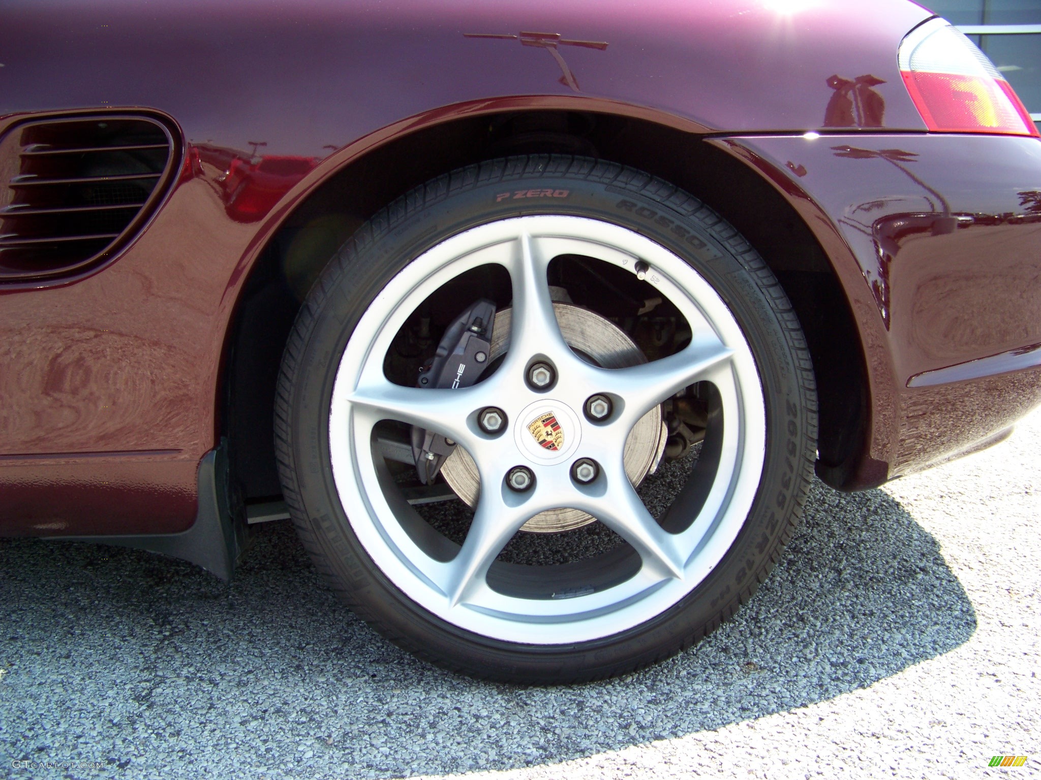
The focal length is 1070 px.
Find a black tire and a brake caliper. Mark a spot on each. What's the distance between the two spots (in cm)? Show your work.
Black tire: at (475, 209), depth ≈ 117.8 cm
Brake caliper: at (454, 376), depth ≈ 131.4 cm
Offset across the image ≈ 18.5 cm
Depth offset = 131.4 - 117.8 = 13.6 cm
Distance = sqrt(offset across the image^2 + depth offset^2) = sqrt(18.5^2 + 13.6^2) = 23.0 cm
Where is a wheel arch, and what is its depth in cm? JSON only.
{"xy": [518, 135], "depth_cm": 124.4}
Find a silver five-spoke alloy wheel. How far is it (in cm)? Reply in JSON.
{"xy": [519, 448], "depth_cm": 125.0}
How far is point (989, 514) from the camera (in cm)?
164.3
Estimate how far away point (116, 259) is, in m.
1.120
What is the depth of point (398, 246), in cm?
117.6
